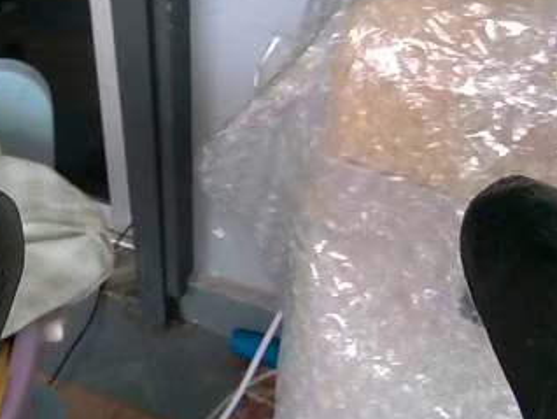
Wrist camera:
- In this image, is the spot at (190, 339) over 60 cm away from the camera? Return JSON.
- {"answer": true}
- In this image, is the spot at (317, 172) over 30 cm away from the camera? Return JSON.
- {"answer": false}
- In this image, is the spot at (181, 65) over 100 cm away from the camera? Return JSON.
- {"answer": false}
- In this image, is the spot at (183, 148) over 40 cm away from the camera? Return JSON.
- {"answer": true}
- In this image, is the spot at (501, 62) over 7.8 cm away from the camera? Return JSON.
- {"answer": true}
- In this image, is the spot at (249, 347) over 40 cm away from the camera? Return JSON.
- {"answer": true}
